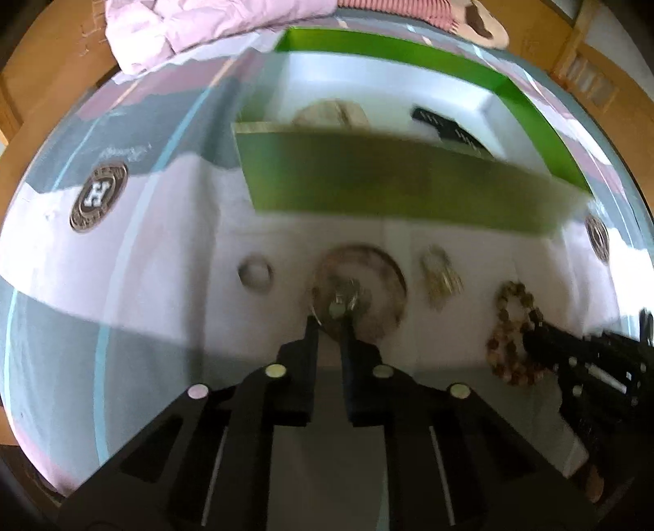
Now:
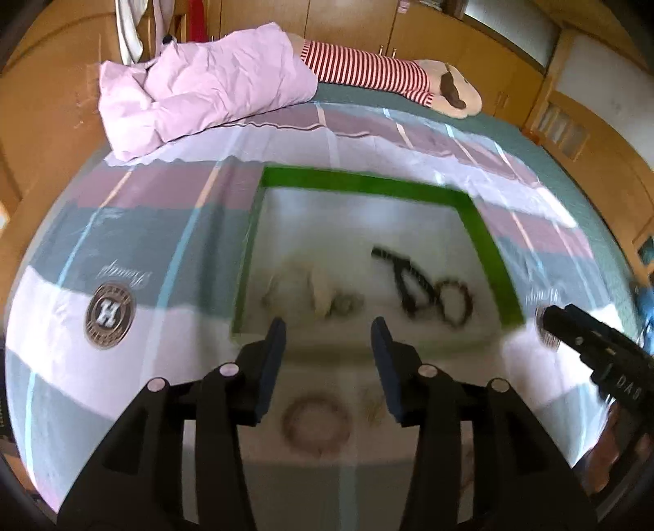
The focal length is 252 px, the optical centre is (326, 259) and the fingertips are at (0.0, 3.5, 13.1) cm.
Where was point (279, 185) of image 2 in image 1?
[303, 50]
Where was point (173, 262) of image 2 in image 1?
[179, 128]
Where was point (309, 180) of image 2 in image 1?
[337, 44]
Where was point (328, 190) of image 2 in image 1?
[358, 55]
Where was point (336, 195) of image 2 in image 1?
[367, 62]
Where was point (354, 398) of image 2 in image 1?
[408, 267]
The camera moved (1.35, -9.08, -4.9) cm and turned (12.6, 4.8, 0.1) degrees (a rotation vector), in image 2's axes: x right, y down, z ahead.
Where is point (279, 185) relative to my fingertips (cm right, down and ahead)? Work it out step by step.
Match in image 1: (303, 50)
Lens distortion: too large to triangulate
Estimated depth ≈ 29.4 cm
Right of the camera ≈ -5.7 cm
Down from the camera ≈ -9.0 cm
From the fingertips = (right, down, depth) − fingertips = (-5.7, -9.0, 29.4) − (0.0, 3.5, 13.1) = (-5.7, -12.5, 16.3) cm
Between the fingers? no
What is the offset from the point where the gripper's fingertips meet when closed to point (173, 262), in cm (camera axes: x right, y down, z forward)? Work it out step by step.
Match in image 1: (179, 128)
Lens distortion: too large to triangulate
Estimated depth ≈ 25.8 cm
Right of the camera ≈ -18.0 cm
Down from the camera ≈ 0.3 cm
From the fingertips = (right, down, depth) − fingertips = (-18.0, 0.3, 25.8) − (0.0, 3.5, 13.1) = (-18.0, -3.2, 12.7) cm
Between the fingers? no
